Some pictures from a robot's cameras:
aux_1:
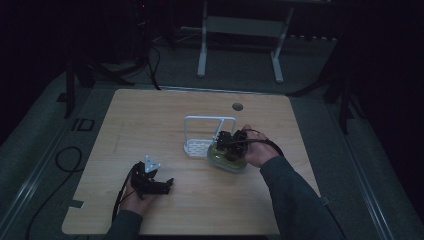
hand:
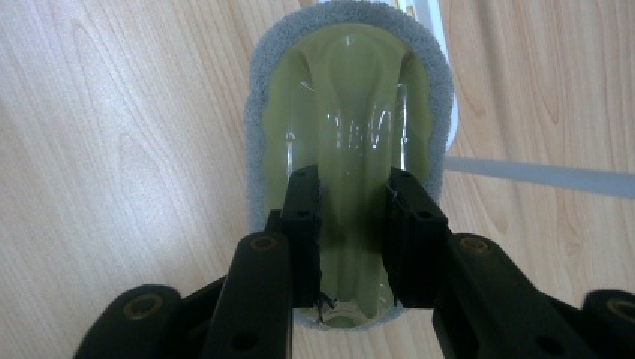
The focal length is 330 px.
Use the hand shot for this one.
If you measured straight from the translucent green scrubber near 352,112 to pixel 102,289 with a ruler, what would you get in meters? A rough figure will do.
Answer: 0.18m
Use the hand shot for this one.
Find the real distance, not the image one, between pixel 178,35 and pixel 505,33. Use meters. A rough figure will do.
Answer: 0.21m
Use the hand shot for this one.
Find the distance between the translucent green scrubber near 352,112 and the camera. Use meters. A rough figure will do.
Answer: 0.09m
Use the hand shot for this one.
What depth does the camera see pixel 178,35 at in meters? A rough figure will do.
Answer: 0.18m
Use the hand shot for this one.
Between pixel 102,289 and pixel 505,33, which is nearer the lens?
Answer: Pixel 102,289
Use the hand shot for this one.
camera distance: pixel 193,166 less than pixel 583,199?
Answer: Yes
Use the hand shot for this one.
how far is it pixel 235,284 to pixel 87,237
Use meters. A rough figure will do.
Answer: 0.17m
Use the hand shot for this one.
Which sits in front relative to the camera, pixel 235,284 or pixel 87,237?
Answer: Pixel 235,284
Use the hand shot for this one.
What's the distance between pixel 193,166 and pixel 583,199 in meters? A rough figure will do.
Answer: 0.30m
